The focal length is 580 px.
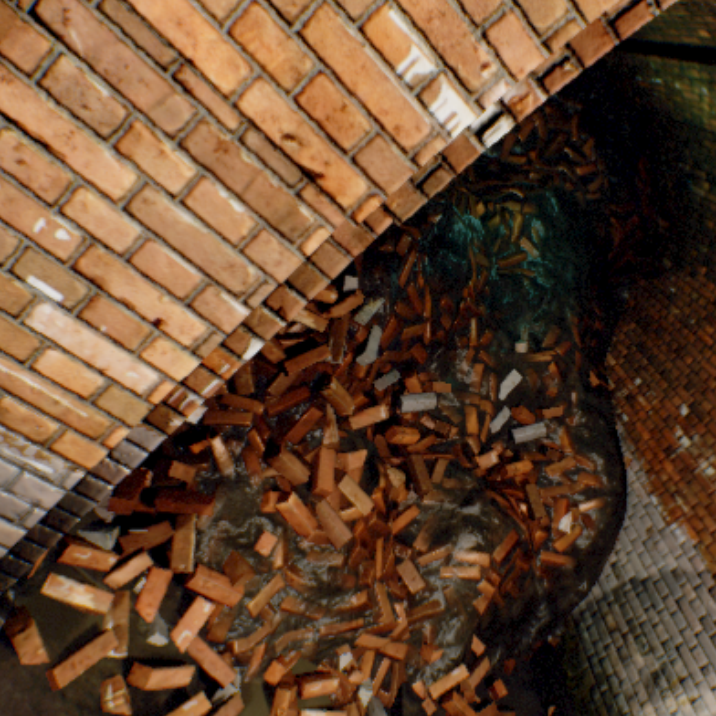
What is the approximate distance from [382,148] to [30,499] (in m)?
1.33

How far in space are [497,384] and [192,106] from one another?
14.9 feet

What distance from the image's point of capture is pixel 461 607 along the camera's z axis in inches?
176

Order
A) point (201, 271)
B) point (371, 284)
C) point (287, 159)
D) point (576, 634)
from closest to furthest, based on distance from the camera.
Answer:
point (287, 159) < point (201, 271) < point (371, 284) < point (576, 634)

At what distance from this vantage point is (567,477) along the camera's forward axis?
5.41 meters

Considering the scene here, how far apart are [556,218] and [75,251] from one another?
5.68 m

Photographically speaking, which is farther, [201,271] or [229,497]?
[229,497]

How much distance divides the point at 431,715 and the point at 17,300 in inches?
167

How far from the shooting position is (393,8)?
106cm

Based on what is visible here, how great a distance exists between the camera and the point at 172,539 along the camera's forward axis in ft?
11.6

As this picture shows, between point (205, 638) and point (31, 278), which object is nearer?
point (31, 278)

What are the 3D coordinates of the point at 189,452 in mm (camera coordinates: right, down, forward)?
(-988, 571, 3754)

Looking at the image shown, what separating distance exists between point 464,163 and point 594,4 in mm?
550

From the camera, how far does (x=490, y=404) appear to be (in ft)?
17.3

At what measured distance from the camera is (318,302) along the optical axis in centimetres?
431

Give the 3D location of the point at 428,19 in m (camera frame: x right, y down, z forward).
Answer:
(0.13, -0.62, 1.06)

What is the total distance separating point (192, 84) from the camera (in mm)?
1203

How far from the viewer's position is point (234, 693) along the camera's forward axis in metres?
3.42

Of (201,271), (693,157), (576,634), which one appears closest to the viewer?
(201,271)

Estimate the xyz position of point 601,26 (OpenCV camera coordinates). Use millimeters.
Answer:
(547, -741, 1234)

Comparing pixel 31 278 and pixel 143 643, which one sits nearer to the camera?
pixel 31 278

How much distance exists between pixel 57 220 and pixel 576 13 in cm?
111

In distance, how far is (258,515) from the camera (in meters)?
3.79
